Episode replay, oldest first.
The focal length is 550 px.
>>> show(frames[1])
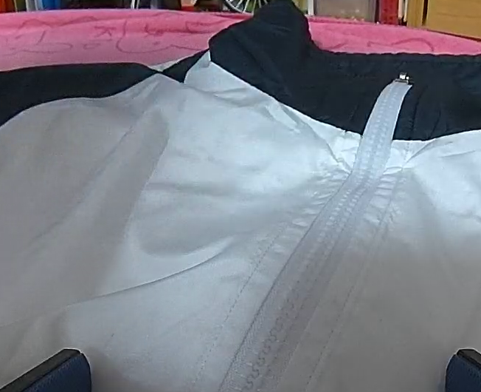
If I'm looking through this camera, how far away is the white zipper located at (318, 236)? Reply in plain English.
From the lens, the white zipper located at (318, 236) is about 18.0 centimeters away.
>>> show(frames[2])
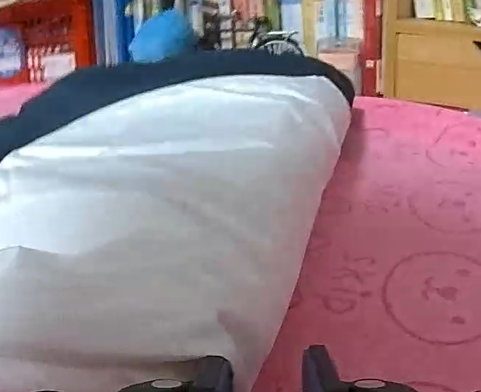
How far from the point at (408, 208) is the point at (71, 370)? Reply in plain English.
The Euclidean distance from the point at (71, 370) to the point at (408, 208) measures 22.8 centimeters.
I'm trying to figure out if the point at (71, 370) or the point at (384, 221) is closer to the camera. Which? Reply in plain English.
Of the point at (71, 370) and the point at (384, 221), the camera is closer to the point at (71, 370).
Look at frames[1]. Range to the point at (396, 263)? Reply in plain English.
The picture puts the point at (396, 263) at a depth of 16.8 centimeters.
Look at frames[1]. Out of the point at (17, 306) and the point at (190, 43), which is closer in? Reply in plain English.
Looking at the point at (17, 306) and the point at (190, 43), the camera sits closer to the point at (17, 306).
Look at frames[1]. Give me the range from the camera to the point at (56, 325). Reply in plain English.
In camera coordinates, the point at (56, 325) has a depth of 15.8 centimeters.
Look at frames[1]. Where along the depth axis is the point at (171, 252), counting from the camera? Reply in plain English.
From the lens, the point at (171, 252) is about 18.1 centimeters away.
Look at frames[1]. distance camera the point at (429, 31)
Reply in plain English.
From the lens, the point at (429, 31) is about 36.0 centimeters away.
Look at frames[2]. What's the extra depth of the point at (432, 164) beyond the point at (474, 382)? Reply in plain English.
Compared with the point at (474, 382), the point at (432, 164) is farther from the lens by 19.8 centimeters.
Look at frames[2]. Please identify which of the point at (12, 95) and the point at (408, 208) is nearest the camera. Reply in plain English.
Comparing the point at (12, 95) and the point at (408, 208), the smaller distance from the camera belongs to the point at (408, 208).
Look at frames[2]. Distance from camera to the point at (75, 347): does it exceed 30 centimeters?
nope
